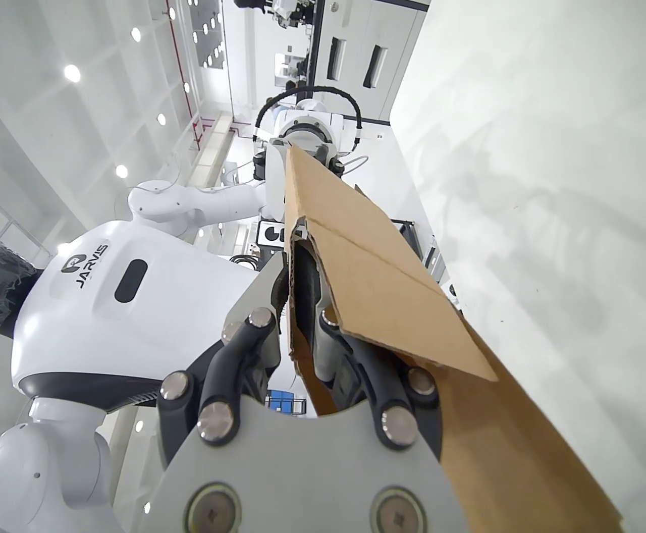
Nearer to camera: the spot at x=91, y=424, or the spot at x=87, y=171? the spot at x=91, y=424
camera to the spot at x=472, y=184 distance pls 33 cm
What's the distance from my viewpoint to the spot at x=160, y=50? 437 cm
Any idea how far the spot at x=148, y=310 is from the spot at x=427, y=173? 50 cm
